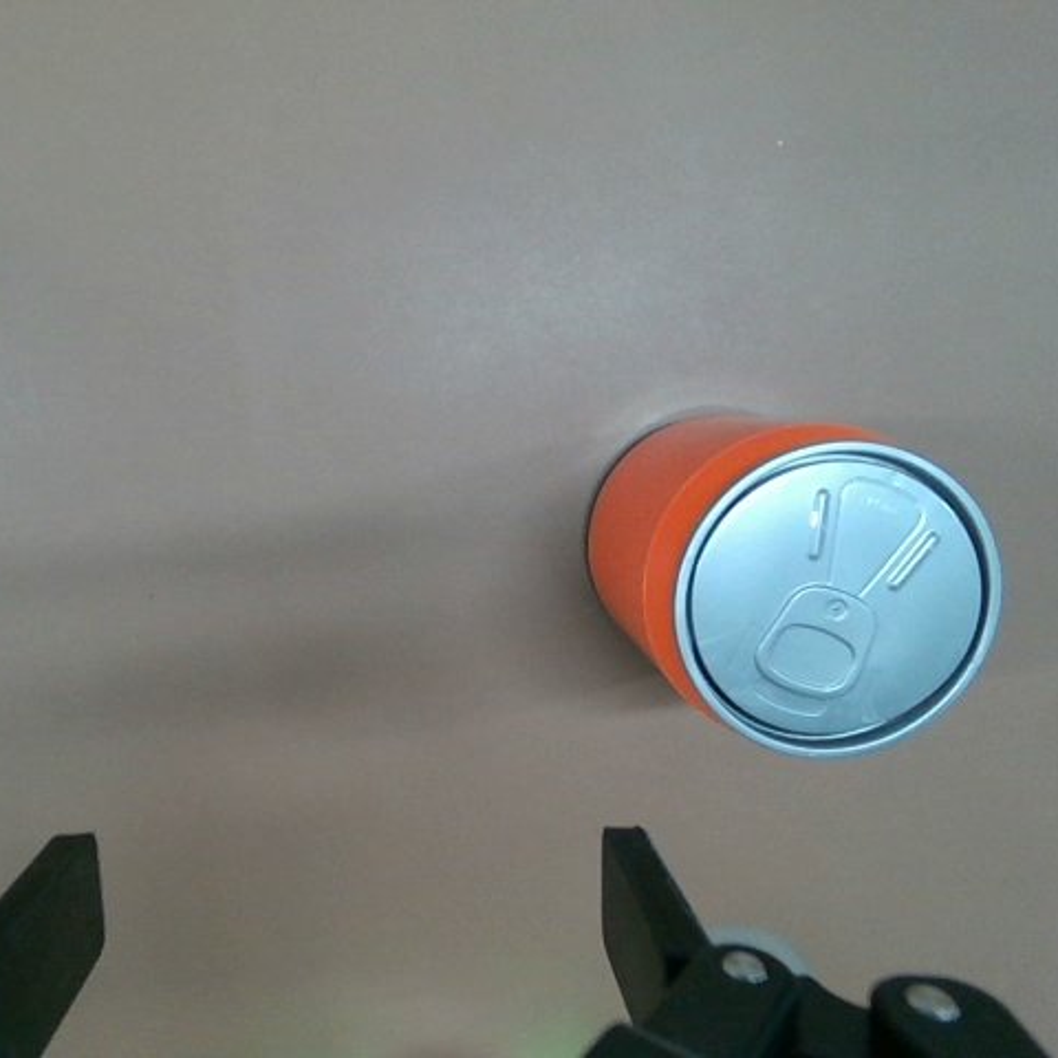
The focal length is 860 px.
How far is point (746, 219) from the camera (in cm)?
58.8
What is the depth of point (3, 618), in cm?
66.0
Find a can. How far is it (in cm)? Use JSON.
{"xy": [803, 571], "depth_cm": 43.3}
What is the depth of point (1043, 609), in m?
0.627
